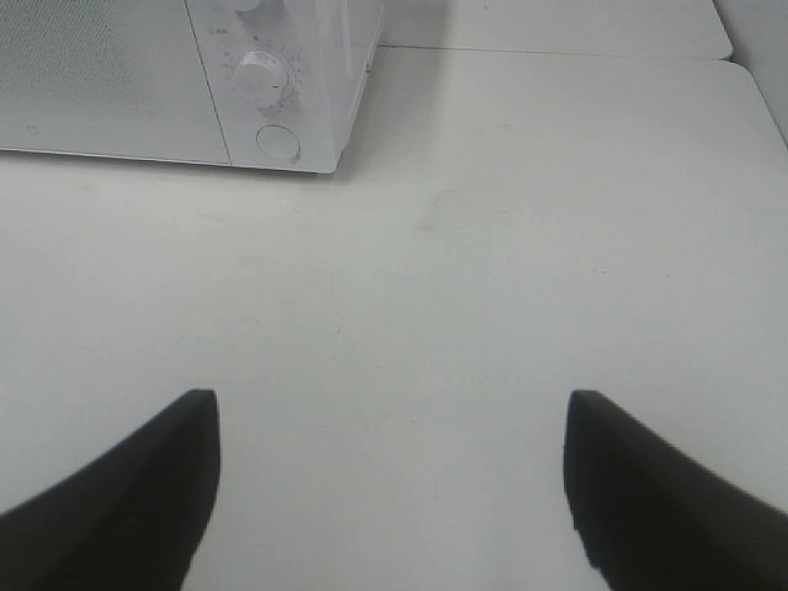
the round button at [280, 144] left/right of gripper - left
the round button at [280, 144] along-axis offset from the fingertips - 416 mm
